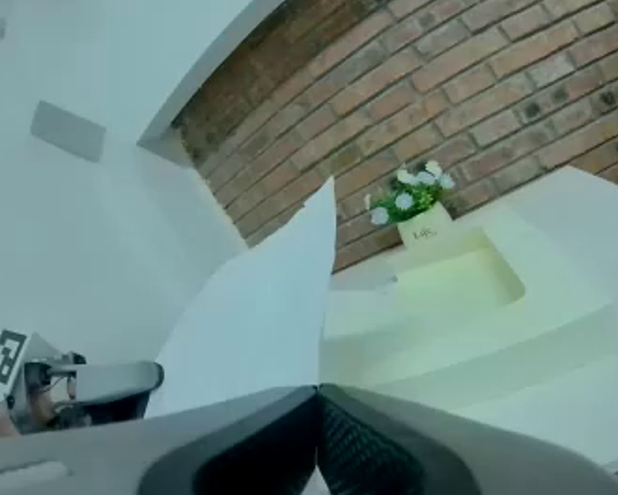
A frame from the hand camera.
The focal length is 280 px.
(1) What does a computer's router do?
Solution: A router passes data between networks, such as between a home network and the internet.
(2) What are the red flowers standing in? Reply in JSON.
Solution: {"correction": "The flowers are white and pale, not red", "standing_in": "a small pale pot with dark writing"}
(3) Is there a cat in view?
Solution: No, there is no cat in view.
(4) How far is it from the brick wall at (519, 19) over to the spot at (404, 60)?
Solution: 280 millimeters
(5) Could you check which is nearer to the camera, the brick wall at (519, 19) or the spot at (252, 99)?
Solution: the brick wall at (519, 19)
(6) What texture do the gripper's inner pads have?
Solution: The dark inner pads have a fine, ridged, grid-like texture.
